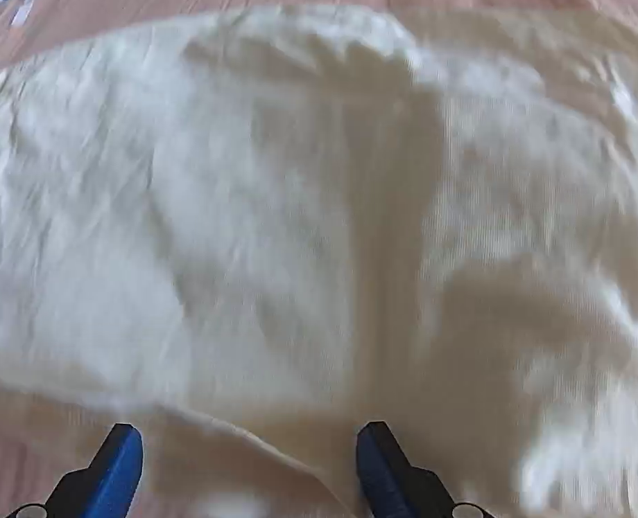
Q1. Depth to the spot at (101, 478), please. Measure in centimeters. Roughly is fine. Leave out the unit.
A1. 8

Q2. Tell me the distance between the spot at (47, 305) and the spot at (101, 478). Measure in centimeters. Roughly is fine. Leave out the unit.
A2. 10

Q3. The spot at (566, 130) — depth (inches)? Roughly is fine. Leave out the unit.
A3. 6

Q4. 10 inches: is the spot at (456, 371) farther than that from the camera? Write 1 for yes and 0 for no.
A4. 0

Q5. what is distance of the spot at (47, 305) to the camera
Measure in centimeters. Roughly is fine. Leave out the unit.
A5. 15

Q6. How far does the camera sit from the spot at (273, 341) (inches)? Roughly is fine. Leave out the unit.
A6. 5

